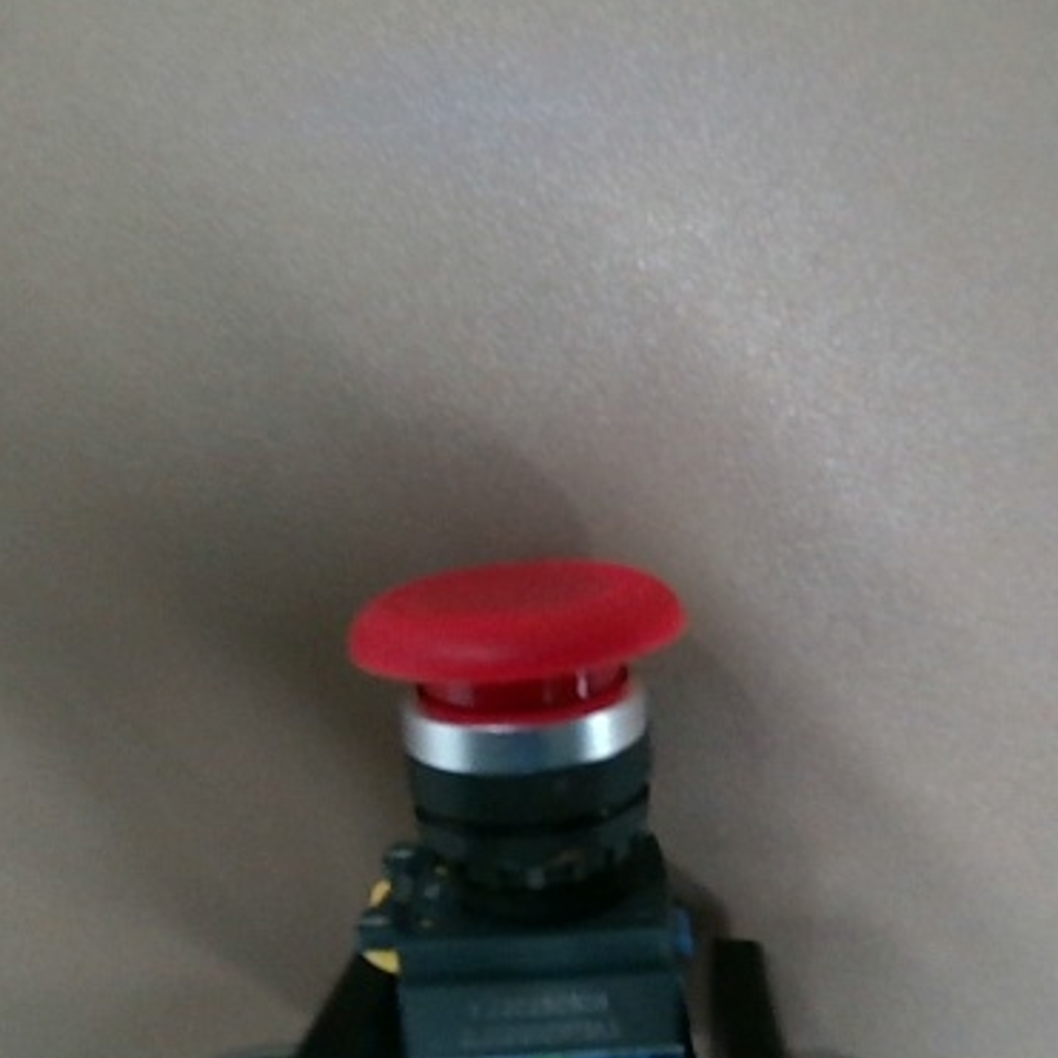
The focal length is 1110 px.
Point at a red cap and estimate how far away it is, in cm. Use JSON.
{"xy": [523, 640], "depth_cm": 11.9}
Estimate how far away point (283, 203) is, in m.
0.14
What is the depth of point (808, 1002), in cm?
16.0
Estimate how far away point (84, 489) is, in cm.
14.3
